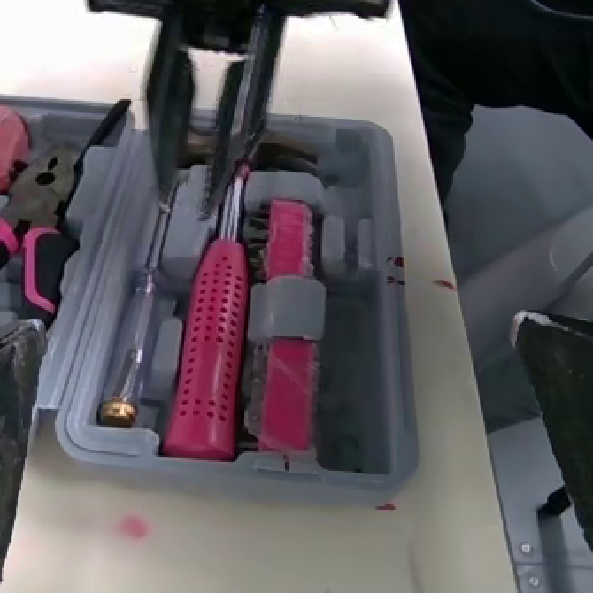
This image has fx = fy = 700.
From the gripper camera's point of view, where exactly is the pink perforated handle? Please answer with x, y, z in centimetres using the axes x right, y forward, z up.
(-0.6, 24.8, -2.4)
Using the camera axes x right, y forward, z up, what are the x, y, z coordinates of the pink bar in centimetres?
(2.0, 23.9, -4.0)
